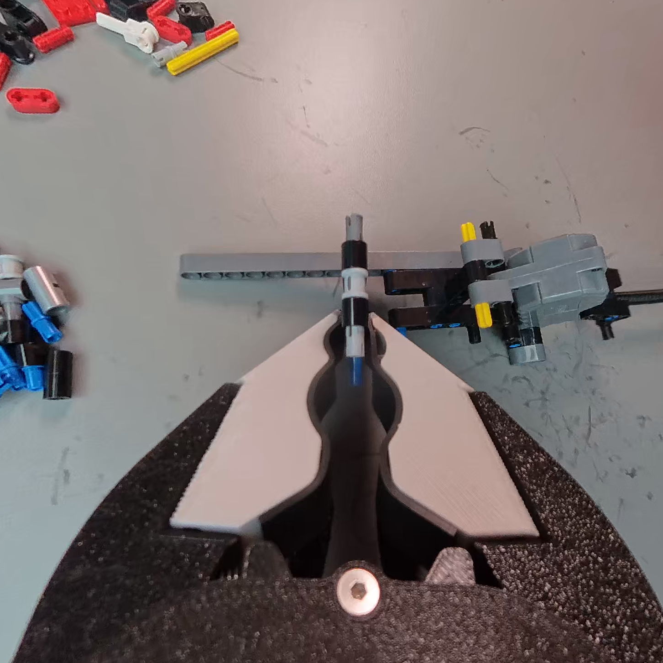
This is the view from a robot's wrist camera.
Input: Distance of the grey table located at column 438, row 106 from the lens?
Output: 208 millimetres
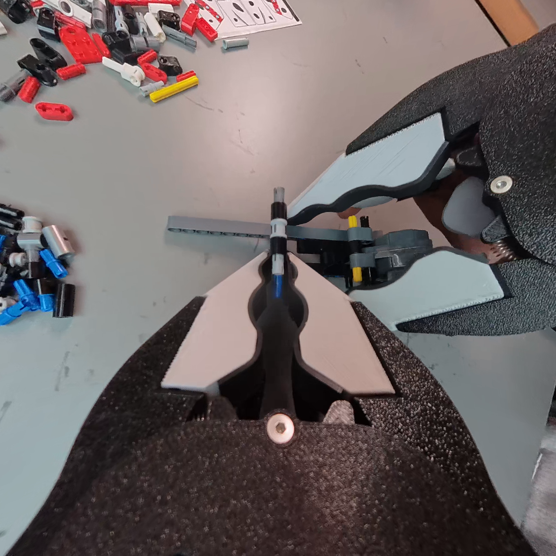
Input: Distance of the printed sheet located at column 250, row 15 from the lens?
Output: 207 millimetres
